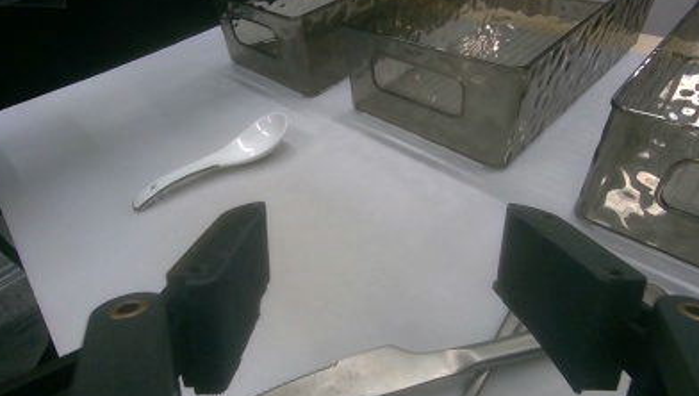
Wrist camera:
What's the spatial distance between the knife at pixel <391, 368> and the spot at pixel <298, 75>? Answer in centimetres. Roughly 28.7 cm in a straight line.
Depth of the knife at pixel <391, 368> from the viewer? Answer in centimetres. About 16.4 cm from the camera.
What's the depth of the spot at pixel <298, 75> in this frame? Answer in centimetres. Maybe 37.0 cm.
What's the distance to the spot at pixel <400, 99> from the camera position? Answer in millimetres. The depth is 302 mm.
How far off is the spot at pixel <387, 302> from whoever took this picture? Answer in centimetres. Roughly 20.9 cm.
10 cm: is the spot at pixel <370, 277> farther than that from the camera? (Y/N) Y
